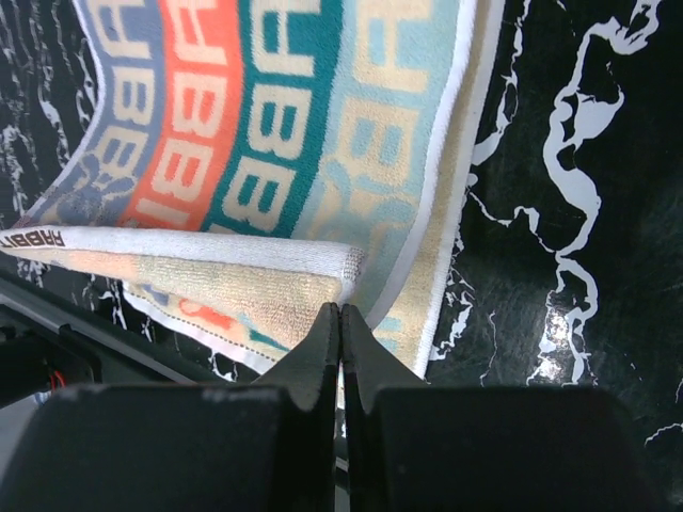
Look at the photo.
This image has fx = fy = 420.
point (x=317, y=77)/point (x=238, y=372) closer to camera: point (x=317, y=77)
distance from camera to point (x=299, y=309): 6 inches
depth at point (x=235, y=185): 9 inches
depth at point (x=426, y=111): 7 inches
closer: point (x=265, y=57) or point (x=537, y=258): point (x=537, y=258)
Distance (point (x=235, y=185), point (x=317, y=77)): 3 inches
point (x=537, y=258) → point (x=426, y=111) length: 3 inches
